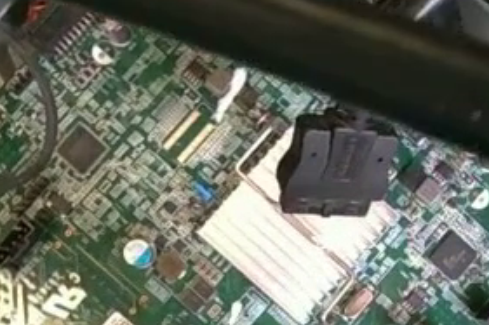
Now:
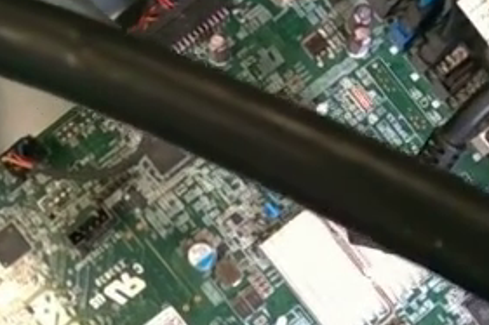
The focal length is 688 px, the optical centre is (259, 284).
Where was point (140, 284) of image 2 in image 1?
[79, 294]
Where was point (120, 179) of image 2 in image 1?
[38, 186]
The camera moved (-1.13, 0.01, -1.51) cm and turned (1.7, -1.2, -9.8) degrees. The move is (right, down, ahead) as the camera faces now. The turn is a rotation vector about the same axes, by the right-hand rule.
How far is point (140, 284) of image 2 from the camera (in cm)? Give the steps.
In image 1: (79, 294)
Lens distortion: small
With the camera's turn undone = (79, 294) rotated by (-1.7, 1.2, 9.8) degrees = (93, 285)
Parallax in x = 93 - 140 = -47 px
Pixels from centre = 93 - 259 = -166 px
Depth = (focal length × move right - pixels from centre × move ahead) / parallax = (688 × (-1.13) - (-166) × (-1.51)) / (-47) = (-777.44 - 250.66) / (-47) = -1028.1 / (-47) = 21.9 cm
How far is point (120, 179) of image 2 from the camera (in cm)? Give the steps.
In image 1: (38, 186)
Lens distortion: small
With the camera's turn undone = (38, 186) rotated by (-1.7, 1.2, 9.8) degrees = (73, 173)
Parallax in x = 73 - 120 = -47 px
Pixels from centre = 73 - 259 = -186 px
Depth = (focal length × move right - pixels from centre × move ahead) / parallax = (688 × (-1.13) - (-186) × (-1.51)) / (-47) = (-777.44 - 280.86) / (-47) = -1058.3 / (-47) = 22.5 cm
